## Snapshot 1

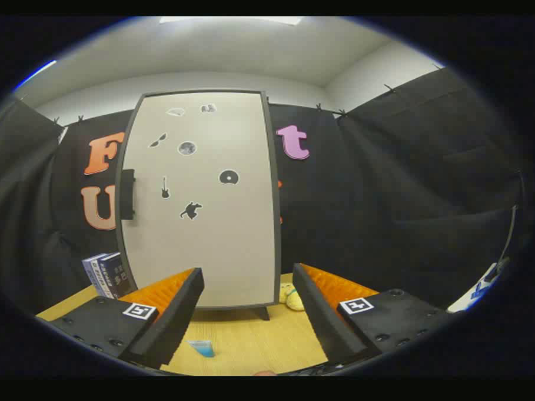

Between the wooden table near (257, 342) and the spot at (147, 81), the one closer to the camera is the wooden table near (257, 342).
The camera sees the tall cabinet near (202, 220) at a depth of 16.6 inches.
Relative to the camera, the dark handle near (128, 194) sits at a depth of 15.1 inches.
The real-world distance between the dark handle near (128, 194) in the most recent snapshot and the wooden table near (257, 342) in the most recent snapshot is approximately 22.8 inches.
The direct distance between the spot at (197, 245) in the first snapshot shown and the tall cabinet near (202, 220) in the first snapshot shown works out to 2.7 inches.
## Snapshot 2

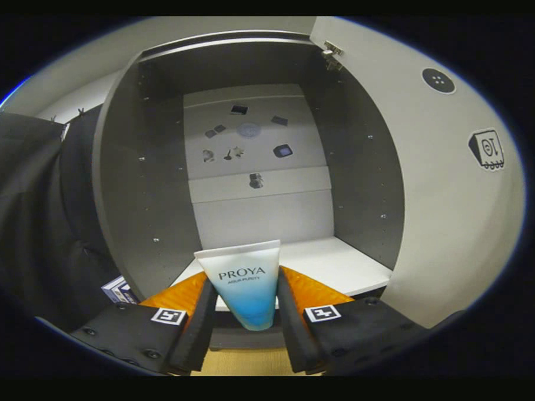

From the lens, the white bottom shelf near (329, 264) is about 14.3 inches away.
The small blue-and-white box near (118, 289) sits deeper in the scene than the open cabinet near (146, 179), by 2.4 inches.
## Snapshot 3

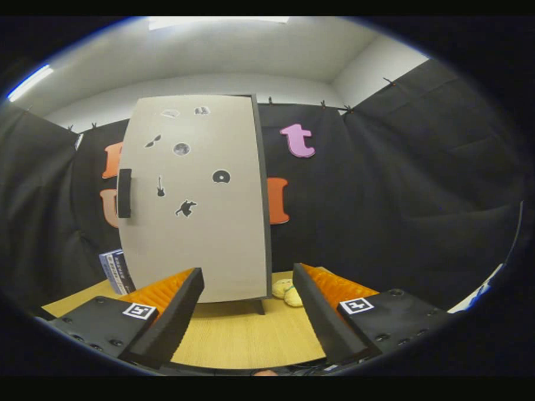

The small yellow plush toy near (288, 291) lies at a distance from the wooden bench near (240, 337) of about 11.4 inches.
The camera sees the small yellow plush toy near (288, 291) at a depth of 26.2 inches.
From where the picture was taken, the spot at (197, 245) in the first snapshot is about 16.4 inches away.
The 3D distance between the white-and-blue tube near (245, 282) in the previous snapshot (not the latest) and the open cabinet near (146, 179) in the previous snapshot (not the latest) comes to 11.1 inches.
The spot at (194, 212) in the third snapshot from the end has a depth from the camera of 16.5 inches.
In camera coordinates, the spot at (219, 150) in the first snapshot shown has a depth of 17.4 inches.
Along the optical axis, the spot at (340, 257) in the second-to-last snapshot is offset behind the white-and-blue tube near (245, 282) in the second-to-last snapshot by 10.8 inches.
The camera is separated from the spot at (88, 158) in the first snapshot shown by 32.1 inches.
